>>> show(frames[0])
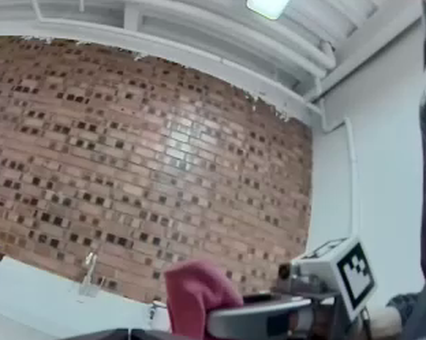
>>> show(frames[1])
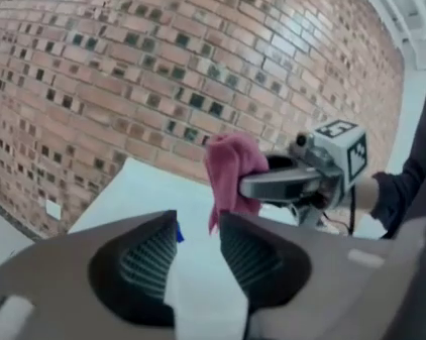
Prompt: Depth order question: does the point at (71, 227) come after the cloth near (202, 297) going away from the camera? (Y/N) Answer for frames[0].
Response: Y

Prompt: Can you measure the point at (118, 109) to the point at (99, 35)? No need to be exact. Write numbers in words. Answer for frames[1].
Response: thirty centimetres

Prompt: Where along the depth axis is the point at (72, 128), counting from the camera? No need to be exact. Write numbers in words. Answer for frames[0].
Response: one hundred eight centimetres

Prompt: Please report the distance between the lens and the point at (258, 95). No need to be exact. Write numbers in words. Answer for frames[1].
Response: fifty-three centimetres

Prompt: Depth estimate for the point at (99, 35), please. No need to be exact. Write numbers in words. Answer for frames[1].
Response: thirty-two centimetres

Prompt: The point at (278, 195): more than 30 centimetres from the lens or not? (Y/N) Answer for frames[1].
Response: N

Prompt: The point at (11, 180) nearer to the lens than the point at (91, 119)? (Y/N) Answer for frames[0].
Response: Y

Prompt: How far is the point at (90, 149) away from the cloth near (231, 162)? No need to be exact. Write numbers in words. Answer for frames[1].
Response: fifty-nine centimetres

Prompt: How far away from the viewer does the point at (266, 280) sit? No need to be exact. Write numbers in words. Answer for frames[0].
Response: one hundred thirty-one centimetres

